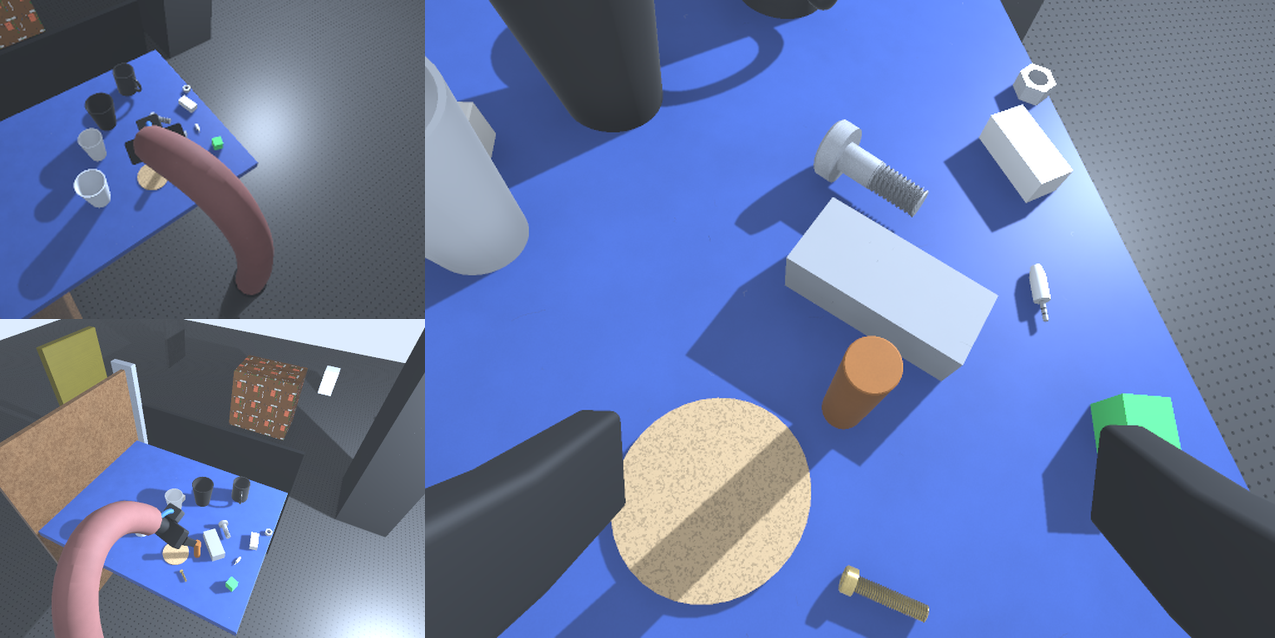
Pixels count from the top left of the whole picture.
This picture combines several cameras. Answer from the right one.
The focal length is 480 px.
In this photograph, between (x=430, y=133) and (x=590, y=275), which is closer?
(x=430, y=133)

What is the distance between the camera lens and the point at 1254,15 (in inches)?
69.54

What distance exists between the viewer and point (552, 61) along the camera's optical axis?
0.845ft

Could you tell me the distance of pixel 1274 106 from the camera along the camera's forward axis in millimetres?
1594

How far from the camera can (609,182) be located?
30.2 cm

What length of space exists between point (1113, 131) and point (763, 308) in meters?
1.53

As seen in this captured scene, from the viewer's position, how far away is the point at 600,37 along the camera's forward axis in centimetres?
24.7

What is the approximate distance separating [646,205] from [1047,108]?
0.31 metres

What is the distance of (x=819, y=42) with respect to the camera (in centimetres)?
37.3

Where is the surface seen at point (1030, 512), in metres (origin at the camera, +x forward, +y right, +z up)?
(0.267, 0.099, -0.106)

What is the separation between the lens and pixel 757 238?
303mm

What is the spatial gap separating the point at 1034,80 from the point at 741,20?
0.763 feet

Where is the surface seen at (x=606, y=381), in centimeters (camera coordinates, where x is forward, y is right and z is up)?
(25.9, -13.0, -3.3)

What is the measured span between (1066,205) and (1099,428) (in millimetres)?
160

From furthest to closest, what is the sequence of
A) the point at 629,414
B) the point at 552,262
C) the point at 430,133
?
1. the point at 552,262
2. the point at 629,414
3. the point at 430,133

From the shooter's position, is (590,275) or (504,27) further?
(504,27)

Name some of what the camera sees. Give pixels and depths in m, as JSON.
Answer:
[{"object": "block", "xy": [889, 289], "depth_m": 0.265}, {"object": "coaster", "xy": [712, 501], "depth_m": 0.242}, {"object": "cup", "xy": [593, 56], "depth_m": 0.256}, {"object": "cylinder", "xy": [862, 381], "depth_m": 0.189}, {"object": "bolt", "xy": [880, 594], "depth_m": 0.233}, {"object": "plug", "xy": [1039, 289], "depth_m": 0.310}]

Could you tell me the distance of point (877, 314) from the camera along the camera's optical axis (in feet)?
0.85
